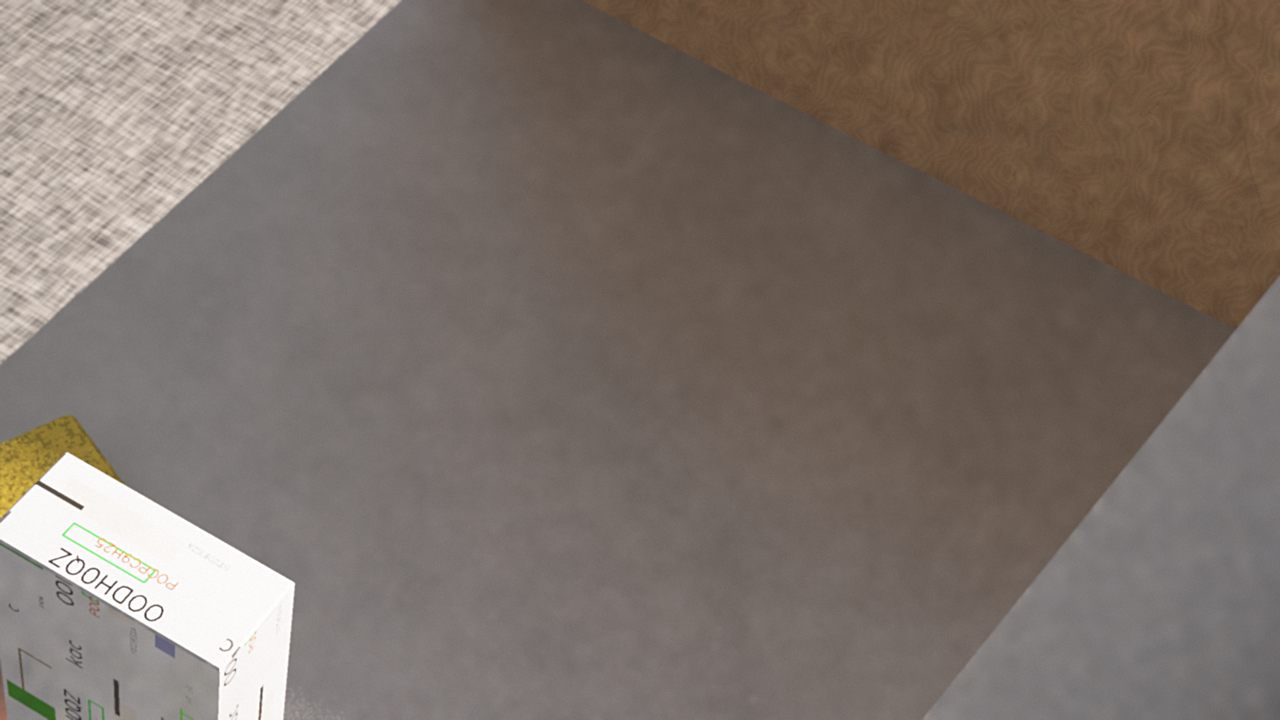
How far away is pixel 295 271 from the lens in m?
0.94

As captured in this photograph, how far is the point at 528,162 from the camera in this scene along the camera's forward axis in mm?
1015

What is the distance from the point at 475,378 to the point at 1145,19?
14.20 inches

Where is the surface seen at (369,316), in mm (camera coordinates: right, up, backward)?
(-127, 20, -929)

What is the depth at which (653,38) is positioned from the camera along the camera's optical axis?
3.597ft

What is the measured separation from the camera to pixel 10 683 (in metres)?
0.67

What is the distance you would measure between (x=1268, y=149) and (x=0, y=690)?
2.052ft

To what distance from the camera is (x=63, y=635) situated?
625 millimetres

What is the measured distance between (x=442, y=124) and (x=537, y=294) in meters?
0.12

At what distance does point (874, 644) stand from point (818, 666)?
29 millimetres

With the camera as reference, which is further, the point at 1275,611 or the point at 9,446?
the point at 9,446

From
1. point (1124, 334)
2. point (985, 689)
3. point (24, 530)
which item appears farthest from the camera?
point (1124, 334)

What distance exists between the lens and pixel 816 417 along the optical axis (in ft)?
3.08

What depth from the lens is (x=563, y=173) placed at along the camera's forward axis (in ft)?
3.33

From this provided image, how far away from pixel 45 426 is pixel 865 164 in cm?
45.8

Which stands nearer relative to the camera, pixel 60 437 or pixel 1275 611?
pixel 1275 611

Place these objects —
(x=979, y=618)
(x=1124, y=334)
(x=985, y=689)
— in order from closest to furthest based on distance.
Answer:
1. (x=985, y=689)
2. (x=979, y=618)
3. (x=1124, y=334)

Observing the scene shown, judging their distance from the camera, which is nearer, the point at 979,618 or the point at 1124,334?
the point at 979,618

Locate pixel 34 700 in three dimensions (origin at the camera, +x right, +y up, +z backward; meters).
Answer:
(-0.205, -0.115, -0.668)

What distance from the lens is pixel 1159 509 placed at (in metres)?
0.29

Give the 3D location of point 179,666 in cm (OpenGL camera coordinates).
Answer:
(-14.0, -9.3, -60.0)

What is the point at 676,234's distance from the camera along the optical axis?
100.1 centimetres

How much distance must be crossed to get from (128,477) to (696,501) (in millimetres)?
249
